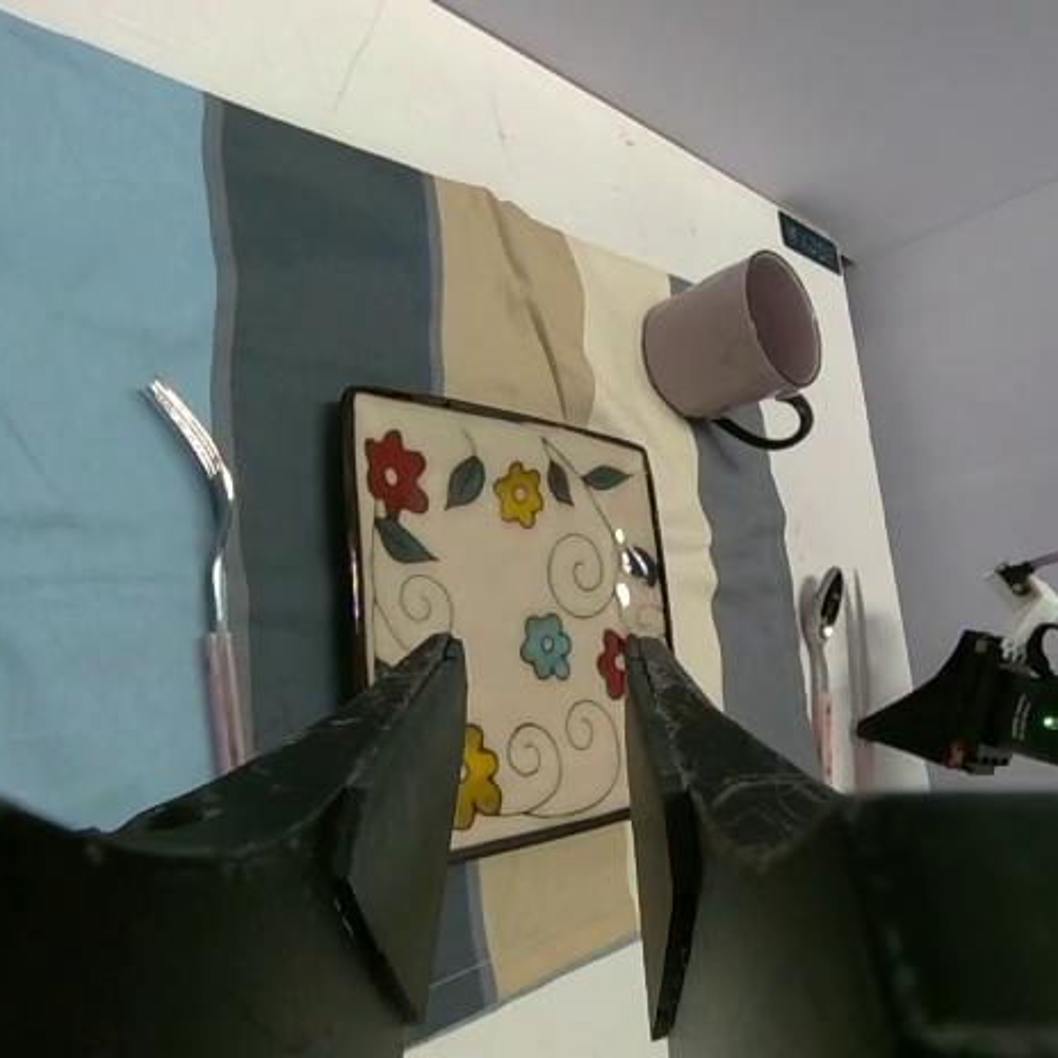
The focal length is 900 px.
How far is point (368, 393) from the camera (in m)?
0.401
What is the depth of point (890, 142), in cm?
70.2
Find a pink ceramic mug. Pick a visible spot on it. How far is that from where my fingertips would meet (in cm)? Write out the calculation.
Where the fingertips would meet: at (543, 656), depth ≈ 14.9 cm
Pink ceramic mug: at (733, 343), depth ≈ 54.3 cm
Ahead = object depth − fingertip depth = 54.3 − 14.9 = 39.4 cm
Right of the fingertips ≈ 10.1 cm
Down from the fingertips ≈ -14.6 cm
Distance = √(ahead² + right² + down²) = √(39.4² + 10.1² + (-14.6)²) = 43.2 cm
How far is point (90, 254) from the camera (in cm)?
33.6
